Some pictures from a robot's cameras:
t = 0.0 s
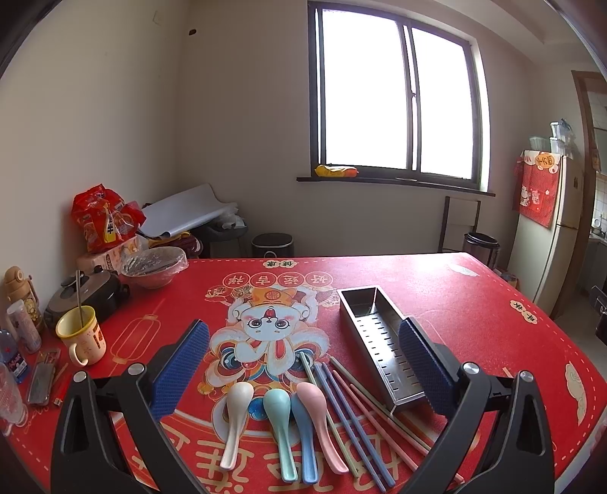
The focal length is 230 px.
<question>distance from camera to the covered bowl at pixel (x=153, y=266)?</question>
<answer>52.5 cm from the camera.</answer>
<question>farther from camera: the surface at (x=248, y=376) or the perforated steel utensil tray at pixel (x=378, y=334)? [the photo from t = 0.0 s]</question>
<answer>The perforated steel utensil tray at pixel (x=378, y=334) is more distant.</answer>
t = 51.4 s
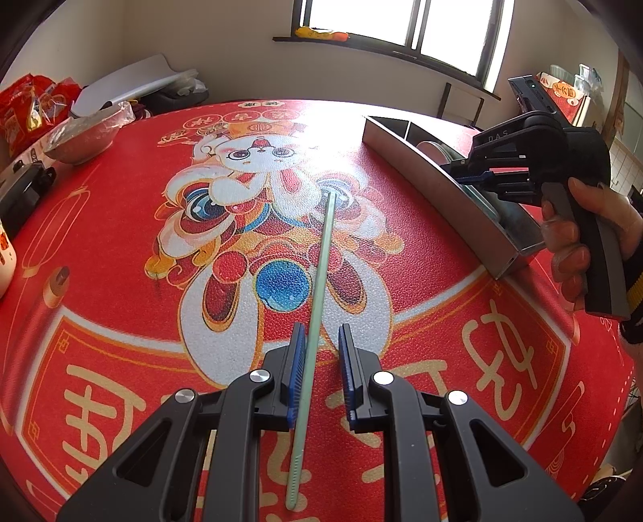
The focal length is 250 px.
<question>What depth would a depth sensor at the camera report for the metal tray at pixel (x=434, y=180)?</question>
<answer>Close to 21.9 cm.</answer>
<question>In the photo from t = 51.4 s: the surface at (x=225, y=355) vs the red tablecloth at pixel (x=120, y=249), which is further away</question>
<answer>the red tablecloth at pixel (x=120, y=249)</answer>
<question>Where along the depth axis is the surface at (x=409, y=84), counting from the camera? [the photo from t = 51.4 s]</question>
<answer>Somewhere near 105.8 cm.</answer>
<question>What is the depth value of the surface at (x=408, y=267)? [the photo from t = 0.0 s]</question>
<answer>Maybe 65.6 cm.</answer>
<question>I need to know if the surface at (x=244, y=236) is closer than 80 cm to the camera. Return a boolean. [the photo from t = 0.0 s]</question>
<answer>False</answer>
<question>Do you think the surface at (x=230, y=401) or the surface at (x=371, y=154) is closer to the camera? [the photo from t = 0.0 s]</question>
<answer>The surface at (x=230, y=401) sits closer.</answer>
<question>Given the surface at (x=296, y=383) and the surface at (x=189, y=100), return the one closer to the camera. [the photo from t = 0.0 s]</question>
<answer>The nearer one is the surface at (x=296, y=383).</answer>
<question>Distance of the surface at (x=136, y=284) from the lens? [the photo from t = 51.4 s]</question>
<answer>Close to 13.7 cm.</answer>
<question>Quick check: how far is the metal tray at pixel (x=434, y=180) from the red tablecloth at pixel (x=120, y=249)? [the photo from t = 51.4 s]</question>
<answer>Just about 29.5 cm.</answer>
